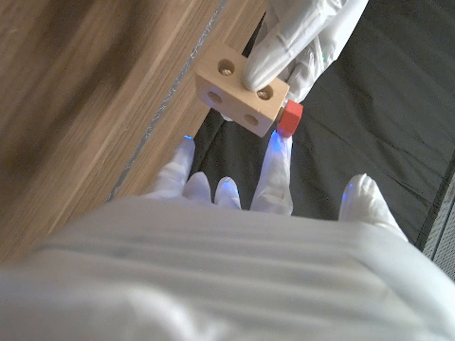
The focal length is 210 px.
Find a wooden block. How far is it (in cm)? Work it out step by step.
Pixel: (241, 95)
Edges: (199, 61), (277, 116)
Size in the image = √((277 − 199)² + (116 − 61)²) = 95 px
Physical size ≈ 5.9 cm
Distance from the camera = focal length × physical size ÷ size in the image = 210 × 5.9 ÷ 95 = 13.0 cm
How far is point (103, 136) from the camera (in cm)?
27.1
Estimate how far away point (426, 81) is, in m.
0.76
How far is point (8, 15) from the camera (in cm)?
13.5
